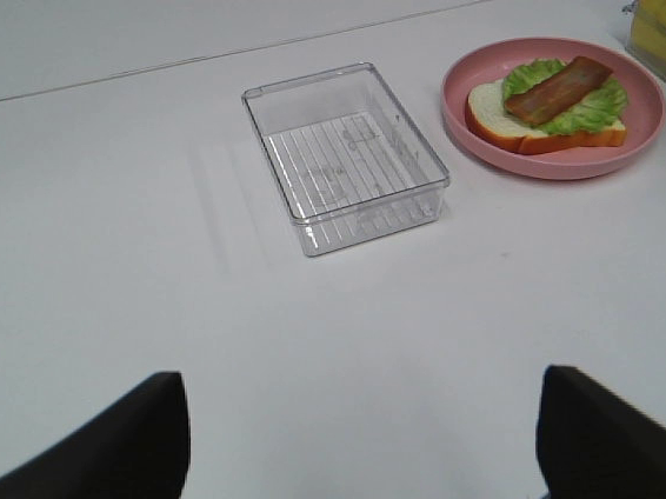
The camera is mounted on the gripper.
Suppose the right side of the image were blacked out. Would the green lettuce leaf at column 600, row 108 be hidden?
yes
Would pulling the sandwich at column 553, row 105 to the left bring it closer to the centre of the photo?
yes
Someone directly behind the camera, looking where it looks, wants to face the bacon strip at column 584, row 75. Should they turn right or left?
right
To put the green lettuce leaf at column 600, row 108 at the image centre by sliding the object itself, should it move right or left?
left
